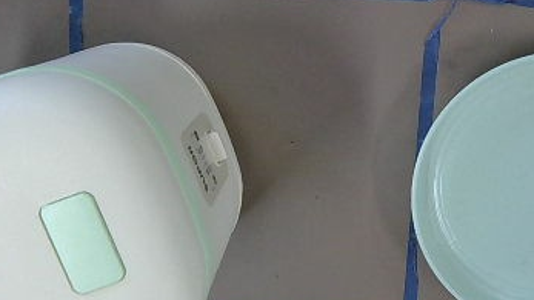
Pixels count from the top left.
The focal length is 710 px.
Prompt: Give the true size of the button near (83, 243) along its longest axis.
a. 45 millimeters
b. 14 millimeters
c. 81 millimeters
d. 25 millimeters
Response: a.

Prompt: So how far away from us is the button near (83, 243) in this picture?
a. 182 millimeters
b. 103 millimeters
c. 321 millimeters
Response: c.

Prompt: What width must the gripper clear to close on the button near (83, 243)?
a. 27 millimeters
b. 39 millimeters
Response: a.

